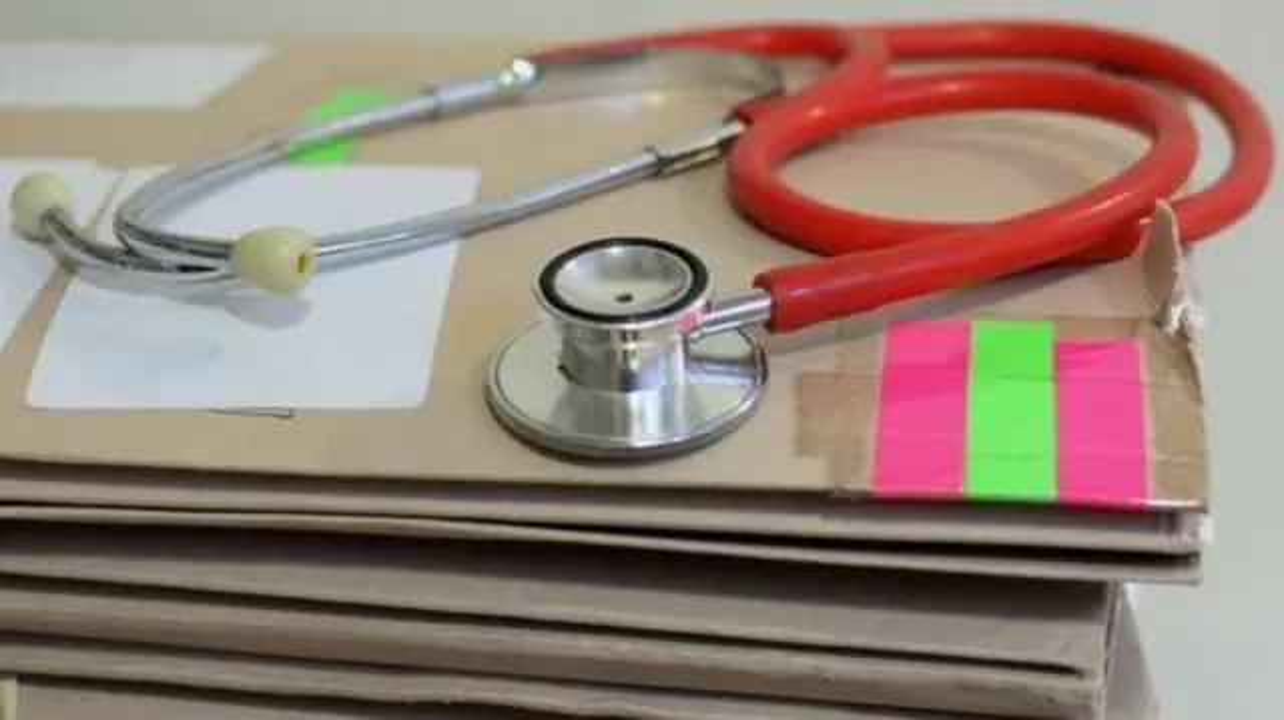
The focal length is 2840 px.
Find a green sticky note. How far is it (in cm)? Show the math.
Location: (1012, 414)
Opposite edges: (1010, 321), (1012, 500)
Size in pixels = sqrt((1012 - 1010)^2 + (500 - 321)^2) = 179 px
Physical size: about 3.0 cm
Depth = focal length * physical size / size in pixels = 2840 * 3.0 / 179 = 47.6 cm
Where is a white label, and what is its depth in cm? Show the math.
Location: (257, 327)
Opposite edges: (29, 388), (454, 251)
Size in pixels = sqrt((454 - 29)^2 + (388 - 251)^2) = 447 px
Physical size: about 8.2 cm
Depth = focal length * physical size / size in pixels = 2840 * 8.2 / 447 = 52.1 cm
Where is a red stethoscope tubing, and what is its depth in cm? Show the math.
Location: (972, 245)
Opposite edges: (556, 53), (1266, 137)
Size in pixels = sqrt((1266 - 556)^2 + (137 - 53)^2) = 715 px
Physical size: about 13.7 cm
Depth = focal length * physical size / size in pixels = 2840 * 13.7 / 715 = 54.4 cm
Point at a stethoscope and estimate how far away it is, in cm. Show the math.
Location: (653, 293)
Opposite edges: (31, 233), (1264, 133)
Size in pixels = sqrt((1264 - 31)^2 + (233 - 133)^2) = 1237 px
Physical size: about 22.8 cm
Depth = focal length * physical size / size in pixels = 2840 * 22.8 / 1237 = 52.3 cm
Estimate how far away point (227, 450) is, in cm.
48.6
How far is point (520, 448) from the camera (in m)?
0.483
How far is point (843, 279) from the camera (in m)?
0.498
